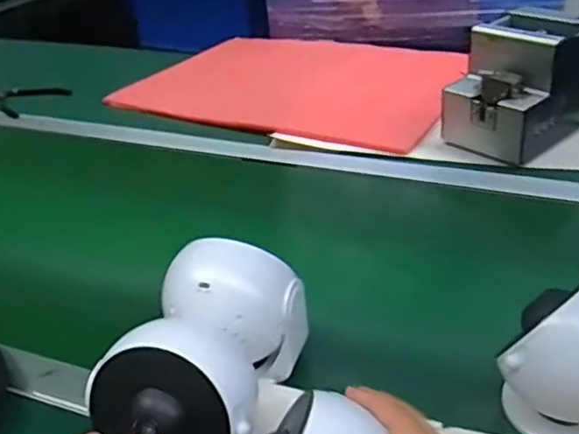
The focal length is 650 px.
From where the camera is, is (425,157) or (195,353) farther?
(425,157)

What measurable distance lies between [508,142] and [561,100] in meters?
0.092

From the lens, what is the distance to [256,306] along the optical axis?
48.3cm

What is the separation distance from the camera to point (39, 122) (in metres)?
1.063

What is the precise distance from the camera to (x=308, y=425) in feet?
1.110

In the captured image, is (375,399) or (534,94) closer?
(375,399)

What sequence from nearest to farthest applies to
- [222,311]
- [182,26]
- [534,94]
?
[222,311]
[534,94]
[182,26]

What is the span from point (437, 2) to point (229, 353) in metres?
0.911

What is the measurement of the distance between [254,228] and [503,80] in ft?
4.876

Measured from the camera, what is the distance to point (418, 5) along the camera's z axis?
1164mm

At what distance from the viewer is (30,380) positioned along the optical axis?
1.809ft

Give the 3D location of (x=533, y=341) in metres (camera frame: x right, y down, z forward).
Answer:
(0.161, 0.082, 0.422)

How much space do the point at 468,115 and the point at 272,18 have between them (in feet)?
1.956

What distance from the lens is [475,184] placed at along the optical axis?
32.14 inches

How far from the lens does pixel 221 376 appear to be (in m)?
0.405

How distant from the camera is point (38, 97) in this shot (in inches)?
45.99

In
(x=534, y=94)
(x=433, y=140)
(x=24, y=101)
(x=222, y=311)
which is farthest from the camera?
(x=24, y=101)

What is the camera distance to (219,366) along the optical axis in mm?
410

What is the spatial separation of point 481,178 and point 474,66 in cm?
15.6

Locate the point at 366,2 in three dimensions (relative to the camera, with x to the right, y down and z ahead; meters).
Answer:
(0.142, -0.395, 1.193)

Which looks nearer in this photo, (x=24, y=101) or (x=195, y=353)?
(x=195, y=353)

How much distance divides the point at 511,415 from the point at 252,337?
8.07 inches

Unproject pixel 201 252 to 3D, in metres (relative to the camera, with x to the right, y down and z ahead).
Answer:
(-0.067, 0.027, 0.500)
